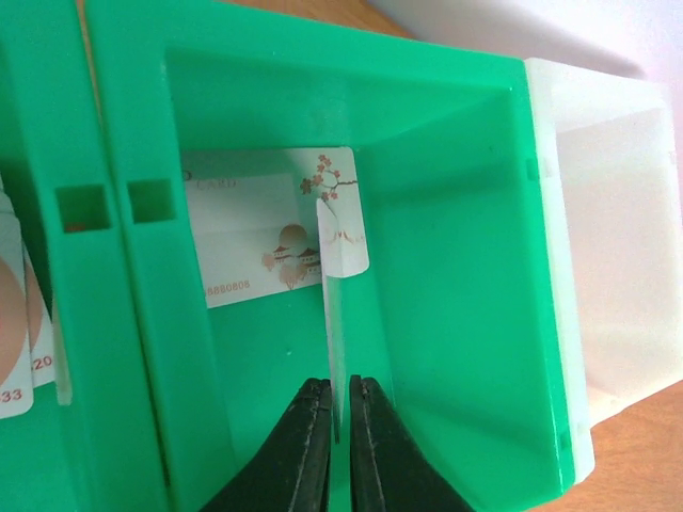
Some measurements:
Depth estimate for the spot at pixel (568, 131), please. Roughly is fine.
9 in
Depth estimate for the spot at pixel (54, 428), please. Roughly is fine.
5 in
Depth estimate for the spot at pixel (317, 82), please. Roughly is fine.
4 in
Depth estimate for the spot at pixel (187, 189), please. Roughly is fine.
6 in
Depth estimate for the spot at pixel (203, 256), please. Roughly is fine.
6 in
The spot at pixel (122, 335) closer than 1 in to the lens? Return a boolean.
false
